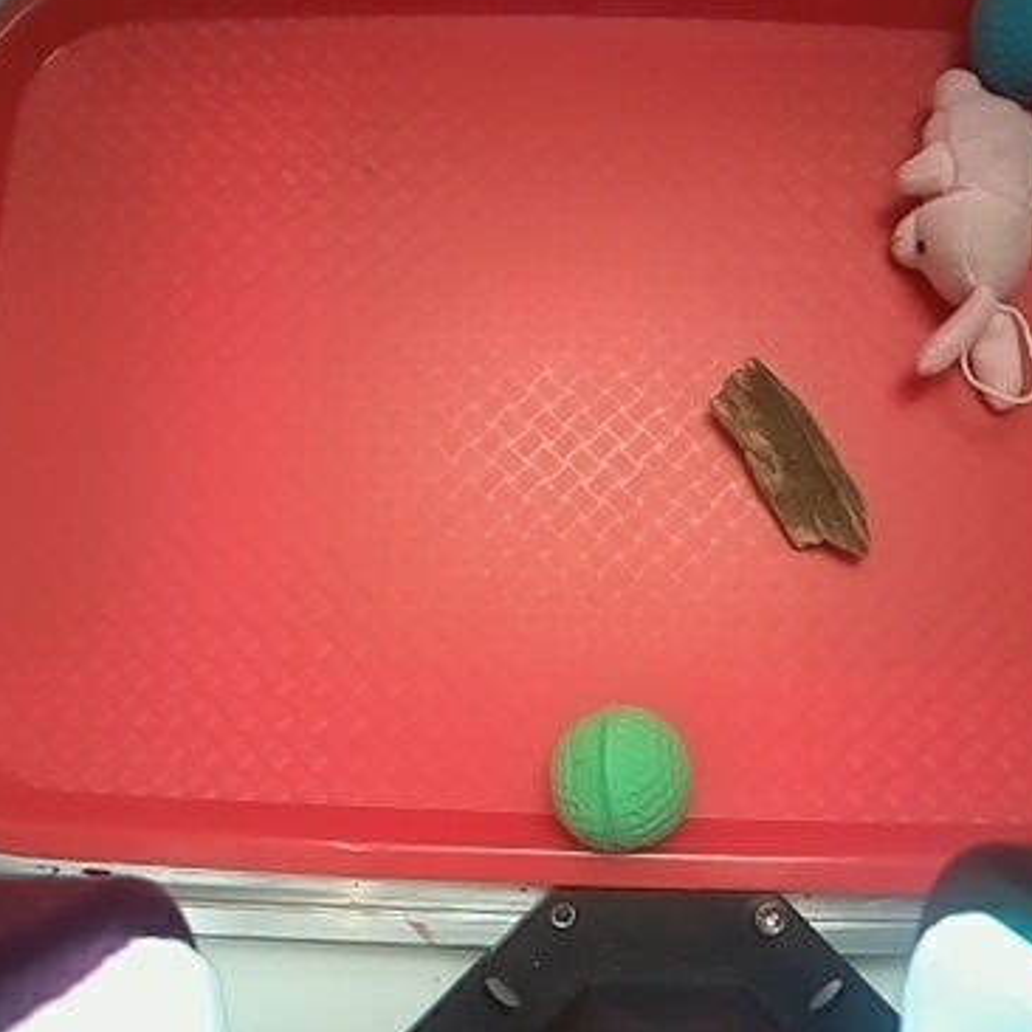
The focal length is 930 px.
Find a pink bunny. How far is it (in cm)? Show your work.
Position in the image: (979, 170)
Endpoints: (895, 237), (1030, 241)
Size in pixels = sqrt((1030 - 895)**2 + (241 - 237)**2) = 135 px
Actual size ~ 4.0 cm
Distance from the camera = focal length * actual size / size in pixels = 930 * 4.0 / 135 = 27.6 cm
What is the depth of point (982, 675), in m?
0.285
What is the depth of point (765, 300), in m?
0.298
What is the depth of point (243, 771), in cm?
28.8
